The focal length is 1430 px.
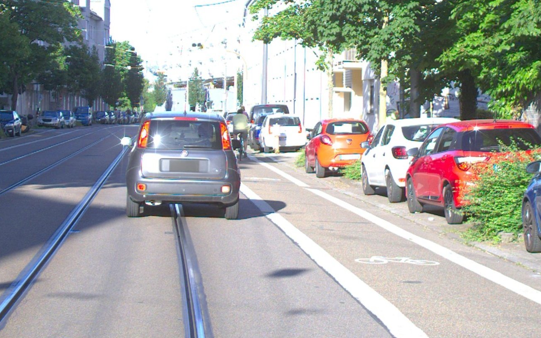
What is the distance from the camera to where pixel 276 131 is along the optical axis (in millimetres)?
54449

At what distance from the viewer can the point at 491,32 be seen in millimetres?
34791

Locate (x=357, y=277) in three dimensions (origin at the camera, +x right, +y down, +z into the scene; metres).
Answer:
(0.82, 1.02, 13.54)

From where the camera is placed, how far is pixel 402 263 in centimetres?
1512

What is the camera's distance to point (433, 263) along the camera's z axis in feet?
50.0

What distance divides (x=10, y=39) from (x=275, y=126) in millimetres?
27819

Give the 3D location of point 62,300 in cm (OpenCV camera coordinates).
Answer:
(-165, 104, 1141)

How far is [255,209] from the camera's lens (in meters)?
22.4

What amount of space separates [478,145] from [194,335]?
1177cm

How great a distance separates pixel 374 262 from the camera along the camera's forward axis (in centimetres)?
1515

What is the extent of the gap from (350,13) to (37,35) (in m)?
48.2

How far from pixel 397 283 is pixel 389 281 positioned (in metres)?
0.08

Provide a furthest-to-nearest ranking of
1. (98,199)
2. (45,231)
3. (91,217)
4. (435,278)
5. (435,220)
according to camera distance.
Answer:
1. (98,199)
2. (435,220)
3. (91,217)
4. (45,231)
5. (435,278)

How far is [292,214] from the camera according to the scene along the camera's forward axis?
71.6ft

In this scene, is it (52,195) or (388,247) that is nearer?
(388,247)

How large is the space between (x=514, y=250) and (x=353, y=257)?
8.56 ft

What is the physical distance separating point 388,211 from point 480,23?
40.2 feet

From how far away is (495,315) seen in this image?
440 inches

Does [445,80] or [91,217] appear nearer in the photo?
[91,217]

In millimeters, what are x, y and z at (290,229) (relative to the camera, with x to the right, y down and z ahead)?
(270, 790, 18810)

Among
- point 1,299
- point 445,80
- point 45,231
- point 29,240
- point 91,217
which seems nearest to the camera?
point 1,299

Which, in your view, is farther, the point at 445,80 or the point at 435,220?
the point at 445,80

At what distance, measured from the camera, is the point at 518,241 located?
18.0m
